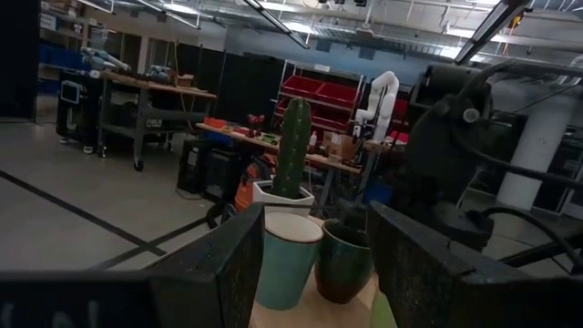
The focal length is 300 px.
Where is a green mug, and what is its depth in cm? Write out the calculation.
Pixel: (294, 233)
Edges: (284, 308), (295, 215)
Span in the image = √((295 - 284)² + (308 - 215)²) = 94 px
Physical span ≈ 13.5 cm
Depth = focal length · physical span / span in the image = 300 · 13.5 / 94 = 43.1 cm
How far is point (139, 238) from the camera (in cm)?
205.6
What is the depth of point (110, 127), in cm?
339.3
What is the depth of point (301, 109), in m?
0.621
